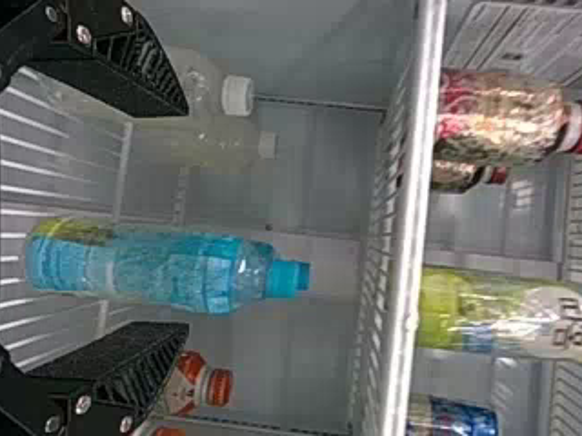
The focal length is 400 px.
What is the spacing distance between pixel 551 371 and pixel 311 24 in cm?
55.1

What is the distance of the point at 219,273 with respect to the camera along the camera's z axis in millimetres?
294

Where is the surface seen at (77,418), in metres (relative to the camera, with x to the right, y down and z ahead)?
(-0.060, 0.057, 0.118)

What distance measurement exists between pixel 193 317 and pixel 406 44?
47.0 cm

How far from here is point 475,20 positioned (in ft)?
1.004

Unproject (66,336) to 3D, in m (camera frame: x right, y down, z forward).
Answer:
(-0.211, 0.113, 0.394)

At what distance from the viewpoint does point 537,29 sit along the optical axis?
0.303m

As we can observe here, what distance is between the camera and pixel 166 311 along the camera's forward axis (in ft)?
1.941

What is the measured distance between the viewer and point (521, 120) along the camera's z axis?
0.802 ft

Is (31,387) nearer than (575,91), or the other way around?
(31,387)

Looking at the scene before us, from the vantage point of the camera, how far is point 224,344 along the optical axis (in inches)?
23.64

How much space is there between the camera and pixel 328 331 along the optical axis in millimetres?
581

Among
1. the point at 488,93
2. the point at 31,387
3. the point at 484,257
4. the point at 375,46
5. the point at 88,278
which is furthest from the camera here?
the point at 484,257

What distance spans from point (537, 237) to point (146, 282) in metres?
0.534

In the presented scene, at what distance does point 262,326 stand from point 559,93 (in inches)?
18.87

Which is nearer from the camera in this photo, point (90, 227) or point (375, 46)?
point (90, 227)

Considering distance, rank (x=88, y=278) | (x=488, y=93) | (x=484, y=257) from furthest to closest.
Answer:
(x=484, y=257) > (x=88, y=278) > (x=488, y=93)

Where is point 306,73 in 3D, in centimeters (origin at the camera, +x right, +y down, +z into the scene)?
(1.9, -17.3, 47.0)

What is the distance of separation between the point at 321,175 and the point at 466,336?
0.378 meters

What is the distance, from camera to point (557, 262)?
20.82 inches

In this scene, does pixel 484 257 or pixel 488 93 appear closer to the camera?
pixel 488 93

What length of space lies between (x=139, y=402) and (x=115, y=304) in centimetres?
33.7

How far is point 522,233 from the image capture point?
0.555 meters
